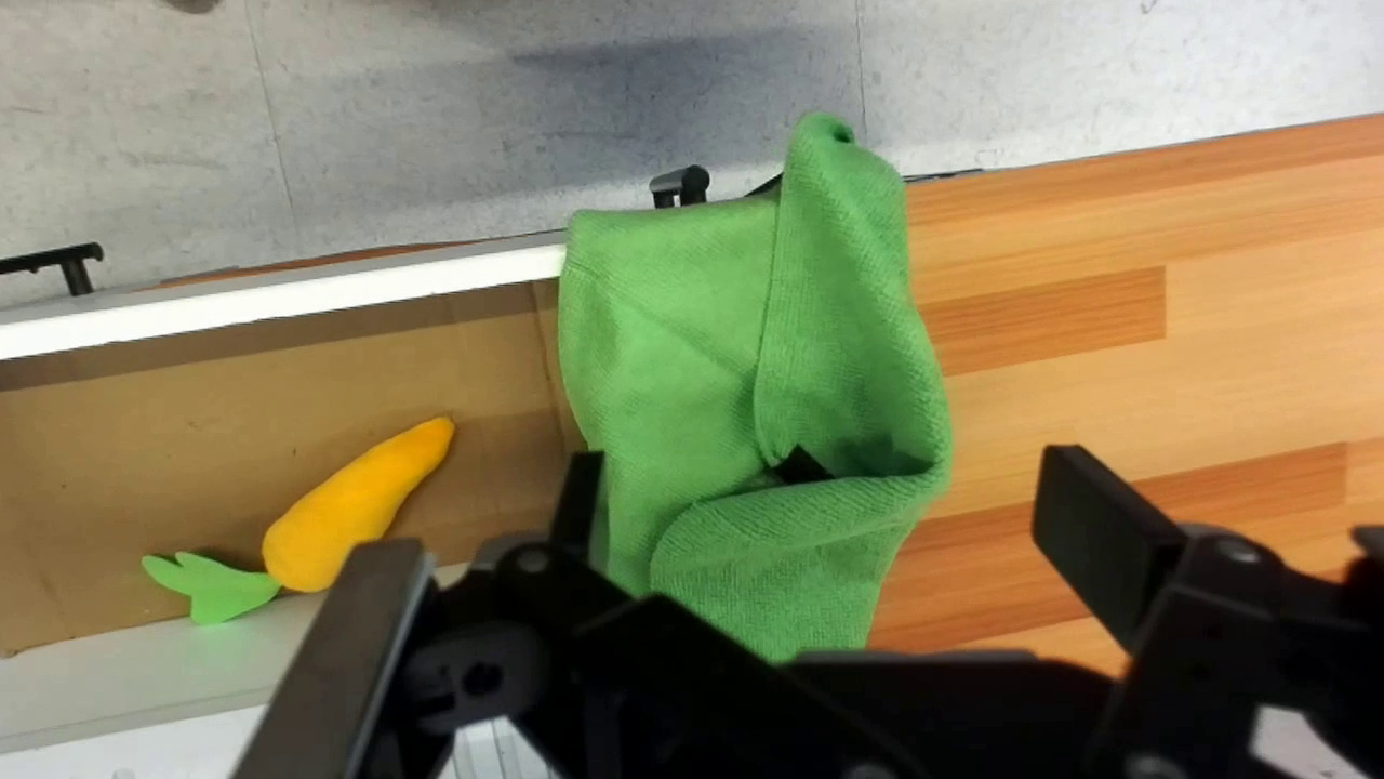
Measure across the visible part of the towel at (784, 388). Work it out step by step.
Actual span ≈ 12.1 cm
Edges: (578, 424), (937, 363)
Span in pixels = √((937 - 578)² + (424 - 363)²) = 364 px
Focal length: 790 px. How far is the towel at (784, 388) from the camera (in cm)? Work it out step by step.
Distance from the camera = focal length · actual span / span in pixels = 790 · 12.1 / 364 = 26.3 cm
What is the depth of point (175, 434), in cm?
37.9
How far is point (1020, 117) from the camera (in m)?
0.852
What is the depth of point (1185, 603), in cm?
9.9
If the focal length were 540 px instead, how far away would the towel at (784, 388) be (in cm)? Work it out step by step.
Distance from the camera = focal length · actual span / span in pixels = 540 · 12.1 / 364 = 18.0 cm
